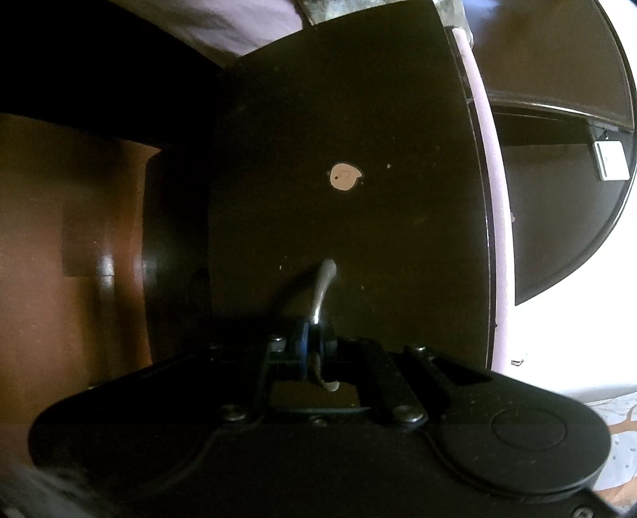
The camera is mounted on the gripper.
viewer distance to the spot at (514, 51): 31 centimetres
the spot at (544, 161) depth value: 43 centimetres
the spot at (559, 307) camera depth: 44 centimetres
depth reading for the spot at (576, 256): 41 centimetres
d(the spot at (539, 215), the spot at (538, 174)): 8 centimetres
